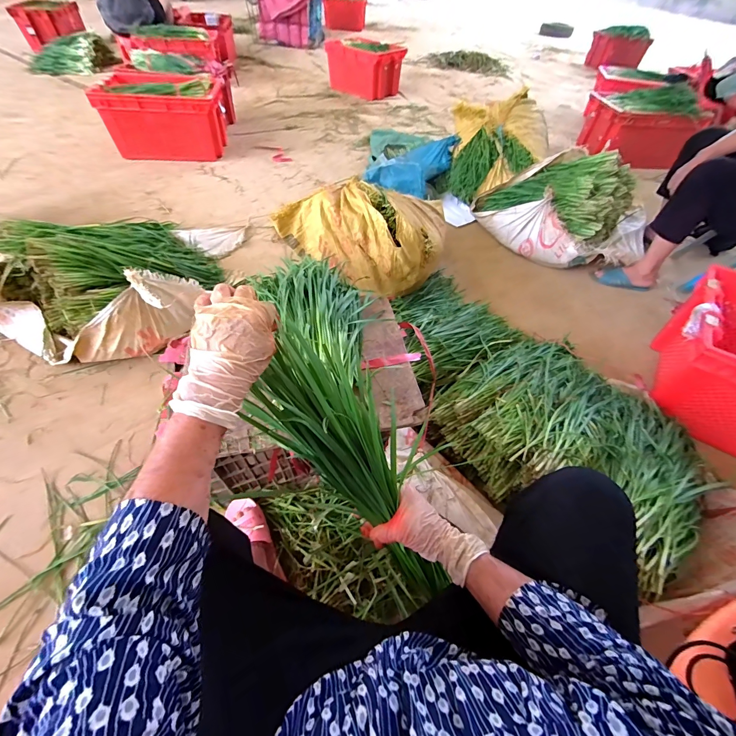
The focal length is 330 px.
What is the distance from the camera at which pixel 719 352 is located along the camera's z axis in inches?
31.92

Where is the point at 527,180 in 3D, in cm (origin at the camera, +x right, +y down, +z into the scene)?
(76.8, -90.5, 160.9)

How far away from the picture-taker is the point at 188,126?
1881mm

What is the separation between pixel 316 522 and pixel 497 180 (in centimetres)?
189.8

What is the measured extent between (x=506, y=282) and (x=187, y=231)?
4.717ft

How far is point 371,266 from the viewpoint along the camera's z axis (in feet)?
3.888

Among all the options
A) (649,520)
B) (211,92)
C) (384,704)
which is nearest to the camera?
(384,704)

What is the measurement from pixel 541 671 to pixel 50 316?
141.4cm

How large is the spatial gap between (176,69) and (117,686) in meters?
2.830

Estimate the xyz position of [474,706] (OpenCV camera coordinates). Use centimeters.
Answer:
(7.6, 24.3, 23.9)

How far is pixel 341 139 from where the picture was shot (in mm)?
2357

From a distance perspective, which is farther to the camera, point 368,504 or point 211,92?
point 211,92

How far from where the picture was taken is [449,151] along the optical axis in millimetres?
1989

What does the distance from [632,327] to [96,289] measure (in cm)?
192.2

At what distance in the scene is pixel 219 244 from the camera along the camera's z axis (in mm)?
1483

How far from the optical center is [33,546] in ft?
2.480

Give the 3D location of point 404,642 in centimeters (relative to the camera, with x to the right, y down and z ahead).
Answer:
(3.9, 29.2, 35.6)

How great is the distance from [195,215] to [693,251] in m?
2.293

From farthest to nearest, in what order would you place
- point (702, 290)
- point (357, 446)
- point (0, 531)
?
point (702, 290) > point (0, 531) > point (357, 446)

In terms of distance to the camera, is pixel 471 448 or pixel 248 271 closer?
pixel 471 448

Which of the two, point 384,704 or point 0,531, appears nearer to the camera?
point 384,704

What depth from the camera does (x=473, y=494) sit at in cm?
79.3

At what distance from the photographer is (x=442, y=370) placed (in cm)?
98.8
